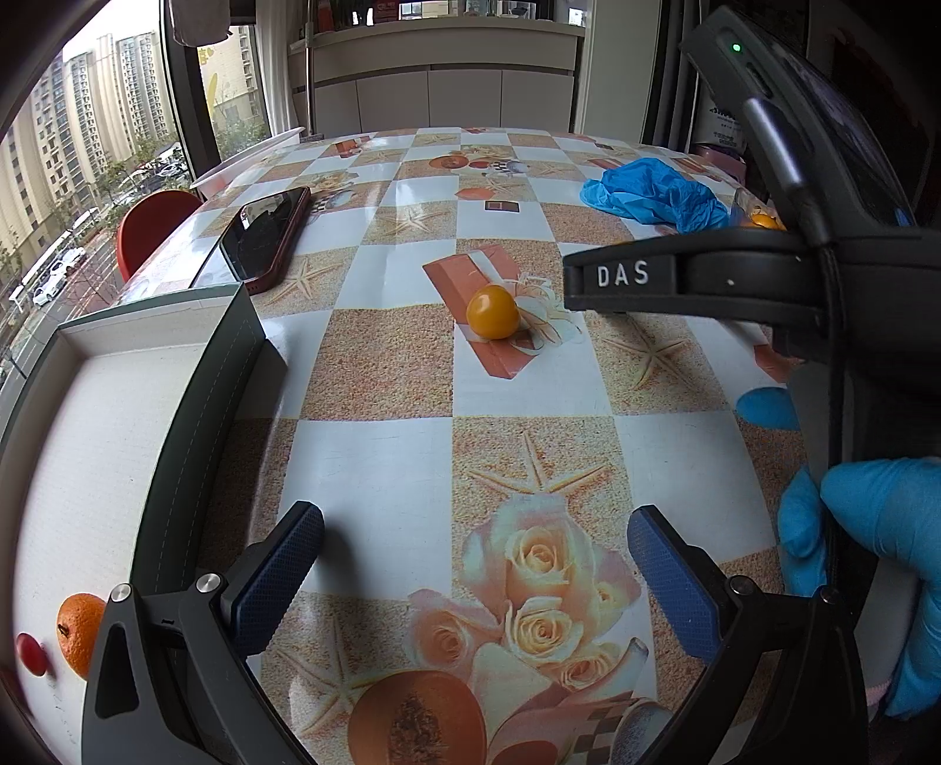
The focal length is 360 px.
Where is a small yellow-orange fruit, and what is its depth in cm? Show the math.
Position in the image: (493, 312)
Edges: (480, 289), (505, 338)
Size in the image = √((505 - 480)² + (338 - 289)²) = 55 px
Physical size ≈ 2.4 cm
Depth = focal length × physical size / size in the image = 360 × 2.4 / 55 = 15.7 cm
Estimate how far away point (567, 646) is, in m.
0.09
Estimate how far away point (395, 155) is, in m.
0.34
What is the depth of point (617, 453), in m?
0.13
